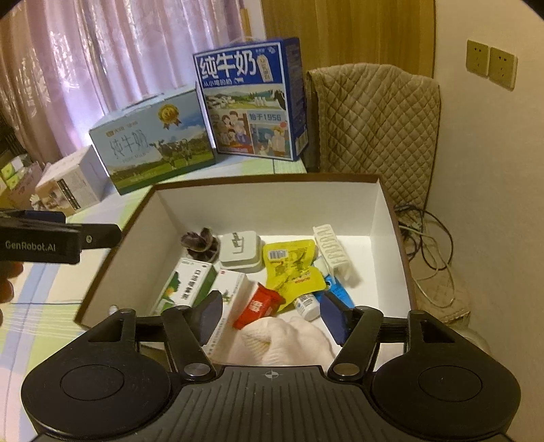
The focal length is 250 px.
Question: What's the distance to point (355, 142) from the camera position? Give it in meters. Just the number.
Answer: 0.632

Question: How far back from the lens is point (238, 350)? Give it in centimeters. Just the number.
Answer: 28.8

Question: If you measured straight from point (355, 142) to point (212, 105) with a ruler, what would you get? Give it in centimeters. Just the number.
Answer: 38.5

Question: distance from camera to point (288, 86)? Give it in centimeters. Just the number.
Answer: 44.4

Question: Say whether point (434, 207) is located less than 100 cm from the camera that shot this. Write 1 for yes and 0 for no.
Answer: 1

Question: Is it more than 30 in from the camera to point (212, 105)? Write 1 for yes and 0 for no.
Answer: 0

